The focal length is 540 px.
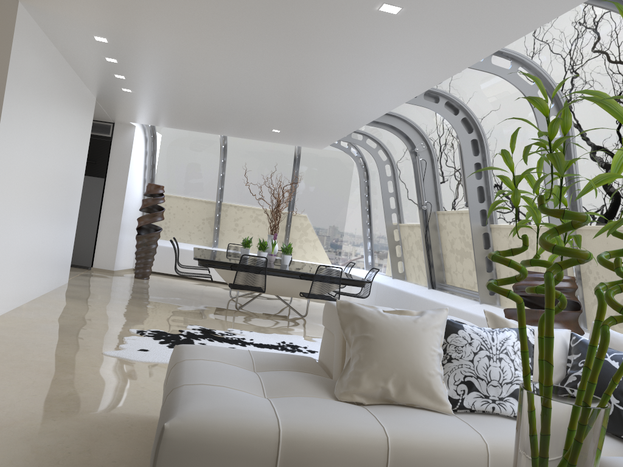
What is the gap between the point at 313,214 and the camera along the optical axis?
457 inches

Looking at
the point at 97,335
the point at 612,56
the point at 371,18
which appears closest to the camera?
the point at 371,18

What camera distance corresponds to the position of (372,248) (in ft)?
38.1

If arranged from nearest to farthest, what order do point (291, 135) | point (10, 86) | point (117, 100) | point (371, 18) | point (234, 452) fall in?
point (234, 452)
point (371, 18)
point (10, 86)
point (117, 100)
point (291, 135)

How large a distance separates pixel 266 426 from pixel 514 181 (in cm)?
136

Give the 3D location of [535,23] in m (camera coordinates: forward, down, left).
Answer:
(3.68, -1.43, -1.52)

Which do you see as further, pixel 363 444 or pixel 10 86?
pixel 10 86

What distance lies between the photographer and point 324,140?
9.07 meters

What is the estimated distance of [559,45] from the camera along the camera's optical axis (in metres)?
4.69

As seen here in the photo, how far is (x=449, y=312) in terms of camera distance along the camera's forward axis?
7052mm

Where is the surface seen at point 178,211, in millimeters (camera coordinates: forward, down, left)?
(11718, -469, 2887)

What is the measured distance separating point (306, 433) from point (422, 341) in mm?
825

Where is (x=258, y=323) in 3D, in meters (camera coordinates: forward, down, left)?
(7.26, 1.21, 0.71)

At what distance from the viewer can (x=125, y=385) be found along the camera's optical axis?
3.82 meters

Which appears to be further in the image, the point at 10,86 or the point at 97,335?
the point at 97,335

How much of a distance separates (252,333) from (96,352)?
84.9 inches

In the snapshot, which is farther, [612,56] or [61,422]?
[612,56]

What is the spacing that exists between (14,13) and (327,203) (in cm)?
754

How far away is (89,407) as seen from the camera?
10.9 ft

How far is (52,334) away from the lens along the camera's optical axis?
196 inches

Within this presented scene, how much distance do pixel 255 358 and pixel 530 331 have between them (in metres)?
1.56

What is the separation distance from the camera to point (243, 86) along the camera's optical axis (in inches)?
252

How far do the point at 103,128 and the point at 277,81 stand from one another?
22.4ft
